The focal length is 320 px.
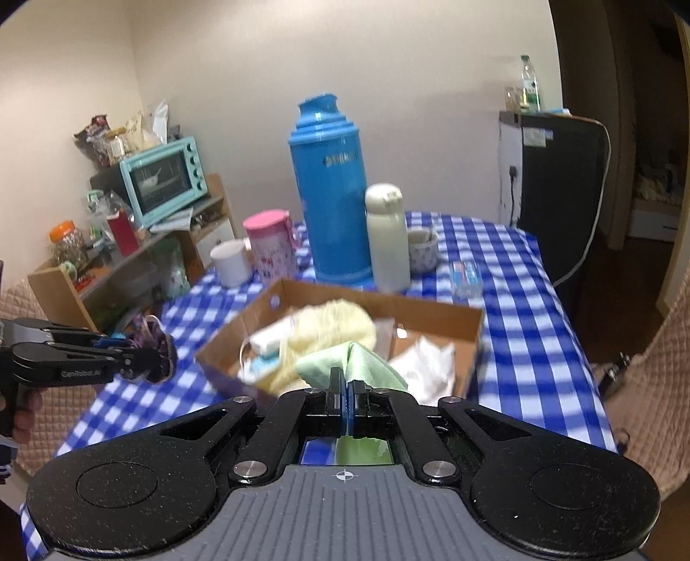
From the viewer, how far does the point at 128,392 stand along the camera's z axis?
445 mm

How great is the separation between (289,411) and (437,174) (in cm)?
123.8

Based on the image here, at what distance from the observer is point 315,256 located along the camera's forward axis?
614 mm

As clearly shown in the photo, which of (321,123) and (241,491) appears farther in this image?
(321,123)

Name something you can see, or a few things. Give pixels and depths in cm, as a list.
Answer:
- green cloth [354, 360]: 13.3 cm

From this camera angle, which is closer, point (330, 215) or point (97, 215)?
point (330, 215)

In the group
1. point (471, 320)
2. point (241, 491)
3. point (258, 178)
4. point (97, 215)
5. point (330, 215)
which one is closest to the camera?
point (241, 491)

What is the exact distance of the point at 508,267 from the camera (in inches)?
23.38

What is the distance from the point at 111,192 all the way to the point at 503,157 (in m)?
1.44

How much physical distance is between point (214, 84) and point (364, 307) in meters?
1.28

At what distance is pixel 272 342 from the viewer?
0.47 m

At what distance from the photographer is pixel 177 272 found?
1245mm

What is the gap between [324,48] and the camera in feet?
3.14

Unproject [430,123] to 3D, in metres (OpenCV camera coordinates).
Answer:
(0.320, -0.650, 1.043)

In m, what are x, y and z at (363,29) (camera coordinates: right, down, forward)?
(0.071, -0.994, 0.883)

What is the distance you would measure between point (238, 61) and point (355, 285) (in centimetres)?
116.1

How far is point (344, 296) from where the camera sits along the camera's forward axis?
1.654 ft

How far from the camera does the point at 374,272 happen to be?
0.58m
